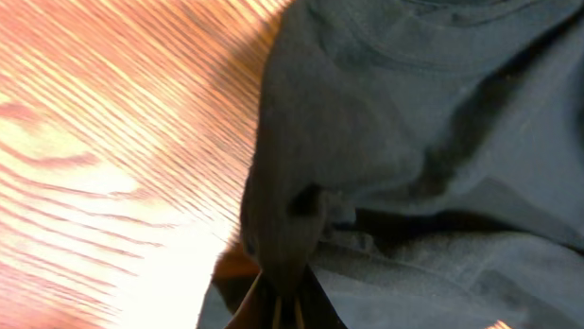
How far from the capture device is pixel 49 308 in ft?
0.550

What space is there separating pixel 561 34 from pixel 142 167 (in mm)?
229

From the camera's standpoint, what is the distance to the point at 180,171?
0.523 ft

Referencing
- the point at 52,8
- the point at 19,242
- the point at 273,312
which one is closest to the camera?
the point at 273,312

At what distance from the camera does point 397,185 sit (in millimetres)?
174

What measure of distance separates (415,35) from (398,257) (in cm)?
12.4

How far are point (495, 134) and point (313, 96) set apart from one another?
10.4 centimetres

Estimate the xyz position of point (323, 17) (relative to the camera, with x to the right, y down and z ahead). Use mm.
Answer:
(15, -71, 148)

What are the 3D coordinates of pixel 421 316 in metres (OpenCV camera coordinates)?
(0.084, 0.098, 0.198)

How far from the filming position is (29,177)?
150 millimetres

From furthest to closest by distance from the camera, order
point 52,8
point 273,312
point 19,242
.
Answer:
point 19,242, point 52,8, point 273,312

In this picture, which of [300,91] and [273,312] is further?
[300,91]

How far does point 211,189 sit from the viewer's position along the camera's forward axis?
0.164 meters

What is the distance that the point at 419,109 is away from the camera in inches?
6.58

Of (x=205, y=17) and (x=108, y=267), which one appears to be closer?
(x=205, y=17)

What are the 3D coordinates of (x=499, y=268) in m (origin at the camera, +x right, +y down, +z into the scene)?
(0.132, 0.066, 0.195)

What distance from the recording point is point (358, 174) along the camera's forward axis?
0.555 feet

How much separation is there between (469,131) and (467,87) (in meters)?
0.024

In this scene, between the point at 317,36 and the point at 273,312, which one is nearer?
the point at 273,312

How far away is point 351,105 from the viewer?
16.2 cm

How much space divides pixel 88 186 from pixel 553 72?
0.251 metres

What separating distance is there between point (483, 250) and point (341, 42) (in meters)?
0.149

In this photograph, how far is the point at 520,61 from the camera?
16.4cm
